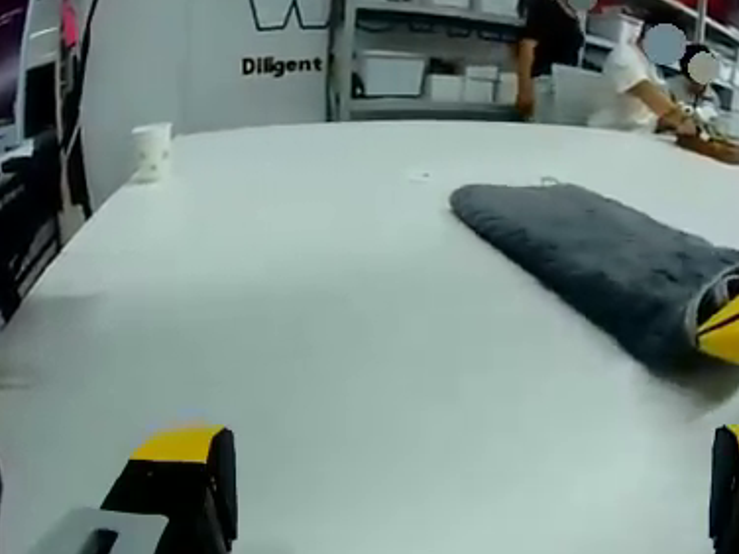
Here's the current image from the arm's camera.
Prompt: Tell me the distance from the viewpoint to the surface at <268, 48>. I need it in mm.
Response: It's 2319 millimeters away.

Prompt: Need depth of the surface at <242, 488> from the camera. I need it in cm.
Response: Depth: 16 centimeters.

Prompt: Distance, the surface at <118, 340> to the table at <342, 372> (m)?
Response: They're about 0.16 meters apart.

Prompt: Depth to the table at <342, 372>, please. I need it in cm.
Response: Its depth is about 23 centimeters.

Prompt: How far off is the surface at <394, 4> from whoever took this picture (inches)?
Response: Roughly 72 inches from the viewpoint.

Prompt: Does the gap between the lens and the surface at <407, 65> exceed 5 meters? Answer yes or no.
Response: no

